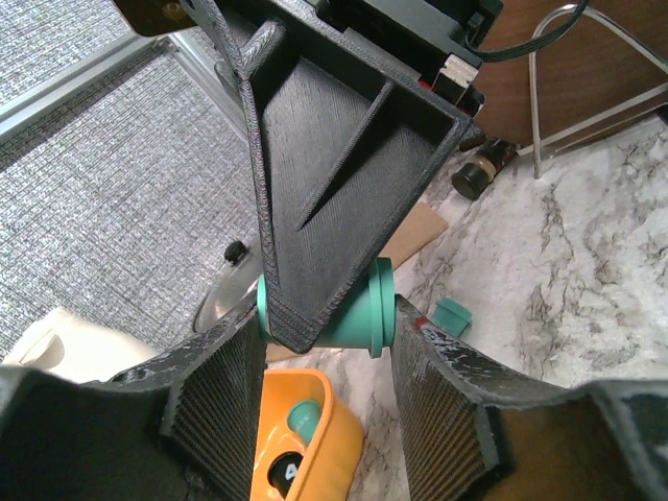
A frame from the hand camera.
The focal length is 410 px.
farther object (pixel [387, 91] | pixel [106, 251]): Pixel [106, 251].
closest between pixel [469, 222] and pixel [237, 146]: Pixel [469, 222].
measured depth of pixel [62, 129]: 631mm.
